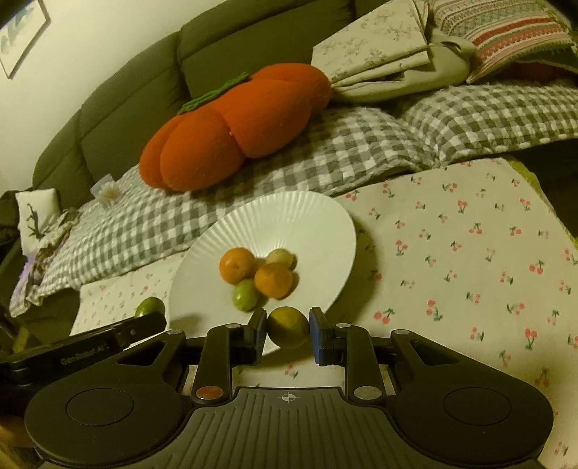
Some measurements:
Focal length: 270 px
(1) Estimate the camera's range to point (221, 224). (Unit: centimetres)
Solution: 34.6 centimetres
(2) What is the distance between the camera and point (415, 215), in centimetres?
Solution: 27.2 centimetres
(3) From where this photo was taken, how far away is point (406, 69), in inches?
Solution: 14.0 inches
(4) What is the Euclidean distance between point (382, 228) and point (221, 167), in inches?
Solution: 8.7 inches
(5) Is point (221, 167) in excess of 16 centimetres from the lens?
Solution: yes
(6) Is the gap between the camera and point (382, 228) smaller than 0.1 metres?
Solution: no
